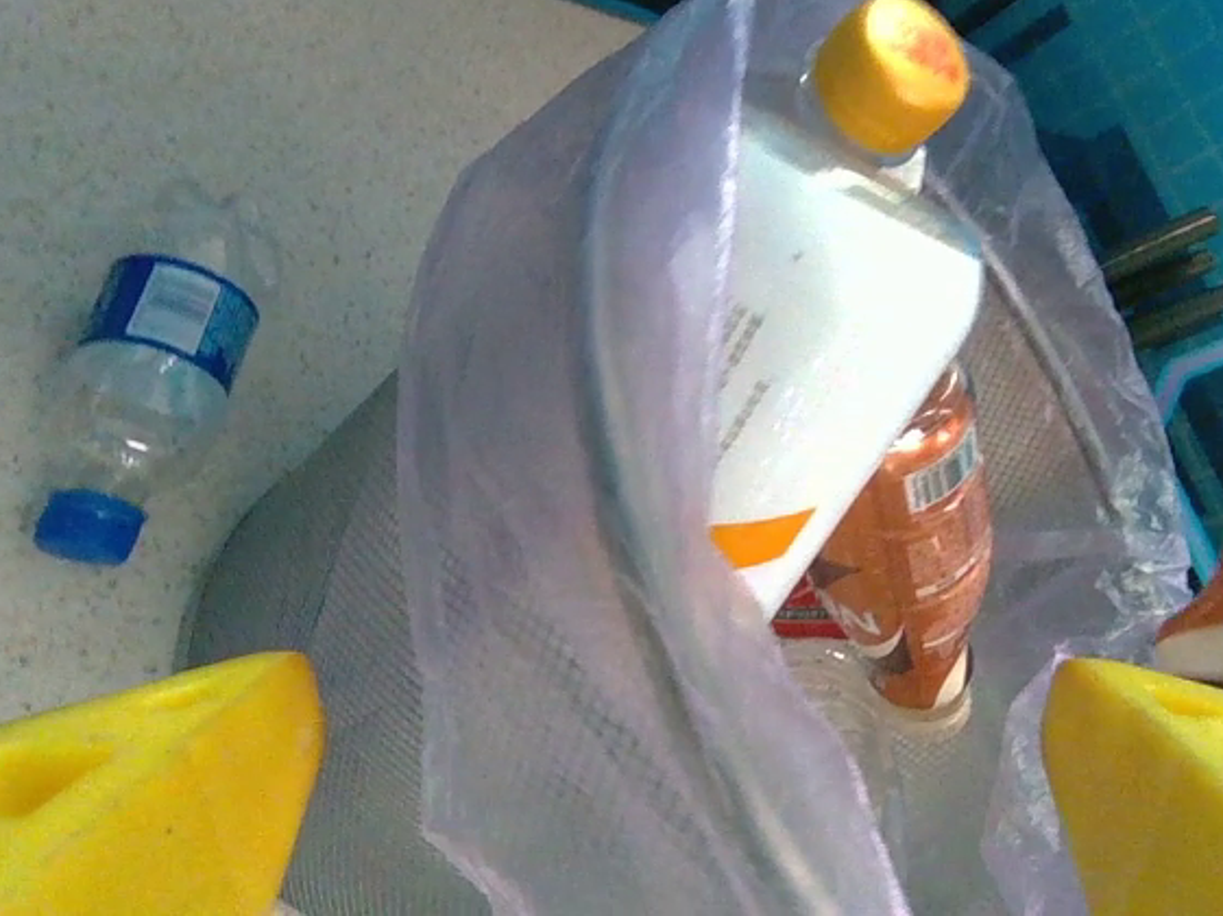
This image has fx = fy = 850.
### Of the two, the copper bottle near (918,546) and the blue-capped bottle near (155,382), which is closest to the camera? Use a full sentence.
Of the blue-capped bottle near (155,382) and the copper bottle near (918,546), the one nearer the lens is the copper bottle.

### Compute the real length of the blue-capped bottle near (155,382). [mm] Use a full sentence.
The longest visible dimension of the blue-capped bottle near (155,382) is 156 mm.

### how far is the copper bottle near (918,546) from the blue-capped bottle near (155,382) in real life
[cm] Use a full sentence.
The distance separating the blue-capped bottle near (155,382) and the copper bottle near (918,546) is roughly 27.3 cm.

